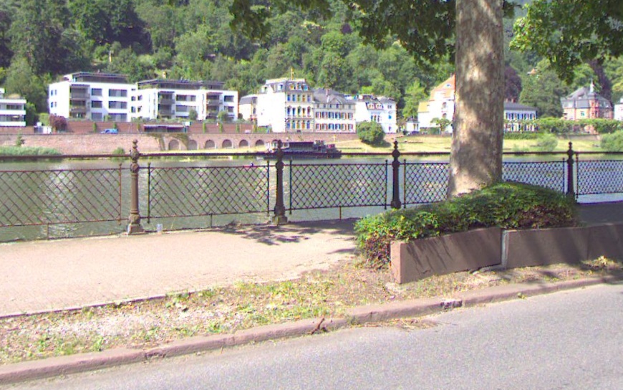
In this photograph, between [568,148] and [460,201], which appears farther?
[568,148]

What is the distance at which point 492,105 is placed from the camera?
9.20 meters

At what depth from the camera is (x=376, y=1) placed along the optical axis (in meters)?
16.7

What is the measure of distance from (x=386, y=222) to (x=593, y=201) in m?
9.59

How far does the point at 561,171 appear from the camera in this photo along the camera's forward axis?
15786 millimetres

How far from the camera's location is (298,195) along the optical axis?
1184 cm

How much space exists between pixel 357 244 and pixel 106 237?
3.44 metres

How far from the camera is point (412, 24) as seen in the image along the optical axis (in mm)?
16740

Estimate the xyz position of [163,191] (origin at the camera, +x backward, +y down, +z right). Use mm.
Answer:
(-10088, -54, -2153)

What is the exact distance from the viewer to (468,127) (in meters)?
9.13

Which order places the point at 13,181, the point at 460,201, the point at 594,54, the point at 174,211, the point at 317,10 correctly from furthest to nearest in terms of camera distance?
1. the point at 594,54
2. the point at 317,10
3. the point at 174,211
4. the point at 13,181
5. the point at 460,201

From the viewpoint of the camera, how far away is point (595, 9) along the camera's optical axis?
1912 centimetres

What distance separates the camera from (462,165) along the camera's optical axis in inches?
362

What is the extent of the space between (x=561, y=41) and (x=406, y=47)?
25.9 feet

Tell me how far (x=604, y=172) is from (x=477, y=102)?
8.87 m

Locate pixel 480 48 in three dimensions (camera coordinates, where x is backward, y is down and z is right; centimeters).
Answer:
(-901, -178, 210)

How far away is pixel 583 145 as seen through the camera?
16183 mm

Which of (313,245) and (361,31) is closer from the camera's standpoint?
(313,245)

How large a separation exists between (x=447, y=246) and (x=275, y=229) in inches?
124

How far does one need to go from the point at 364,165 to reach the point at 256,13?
376cm

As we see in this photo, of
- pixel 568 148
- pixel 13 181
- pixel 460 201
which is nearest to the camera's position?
pixel 460 201

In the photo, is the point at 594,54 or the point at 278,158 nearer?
the point at 278,158

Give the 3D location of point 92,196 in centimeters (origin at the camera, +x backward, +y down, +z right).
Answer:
(-962, 2, -306)
